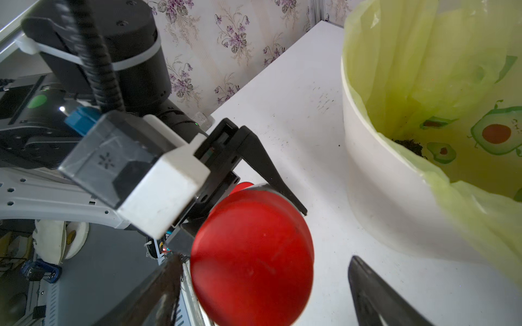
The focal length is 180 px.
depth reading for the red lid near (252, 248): 10 centimeters.
